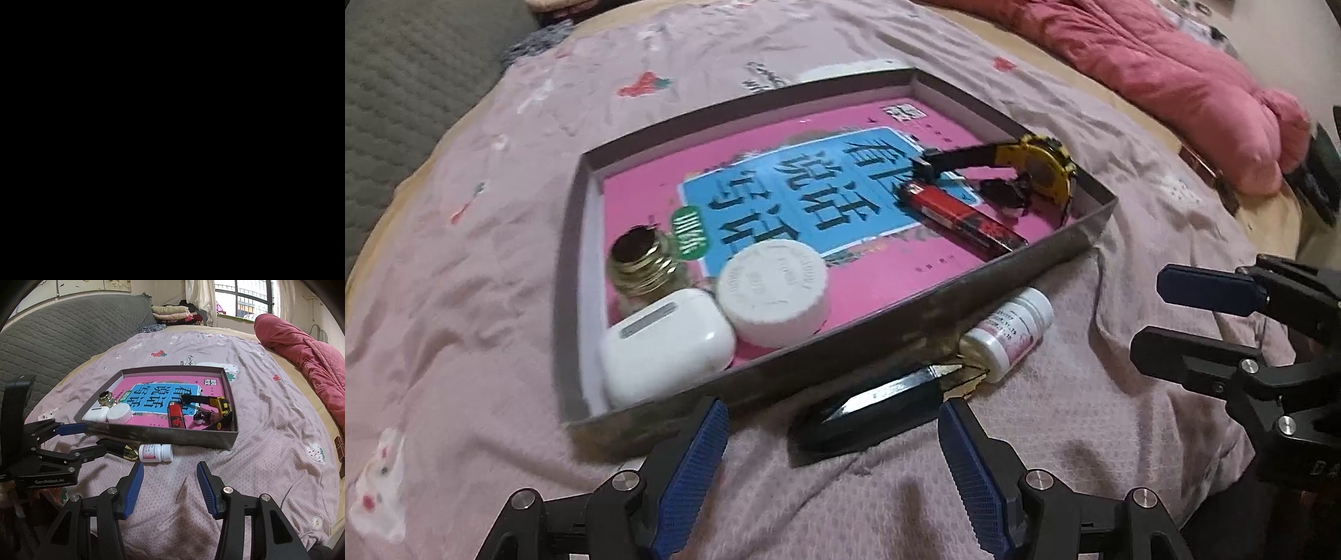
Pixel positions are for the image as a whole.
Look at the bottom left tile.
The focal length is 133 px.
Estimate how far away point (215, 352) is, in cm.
47.3
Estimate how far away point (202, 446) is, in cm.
18.9
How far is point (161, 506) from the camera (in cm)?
14.2
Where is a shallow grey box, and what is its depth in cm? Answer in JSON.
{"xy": [164, 436], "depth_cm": 18.8}
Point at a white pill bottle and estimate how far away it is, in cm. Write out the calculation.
Location: (156, 453)
Edge pixels: (138, 454), (172, 452)
Apparent size = √((172 − 138)² + (454 − 452)²) = 34 px
Actual size ≈ 4.9 cm
Depth = focal length × actual size / apparent size = 133 × 4.9 / 34 = 19.2 cm
